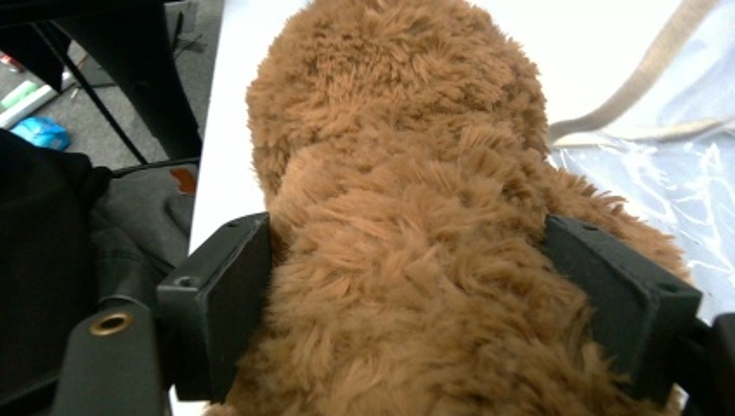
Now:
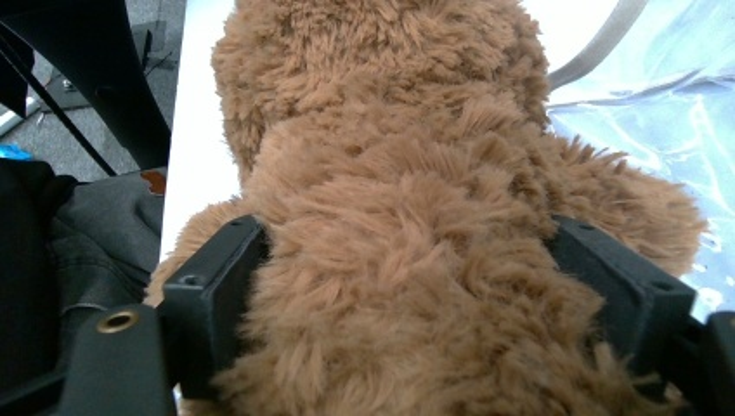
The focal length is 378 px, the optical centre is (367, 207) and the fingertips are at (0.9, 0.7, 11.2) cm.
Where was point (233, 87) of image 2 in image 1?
[263, 119]
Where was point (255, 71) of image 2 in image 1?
[284, 105]
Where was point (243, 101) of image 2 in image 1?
[272, 131]
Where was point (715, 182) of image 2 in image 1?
[716, 234]
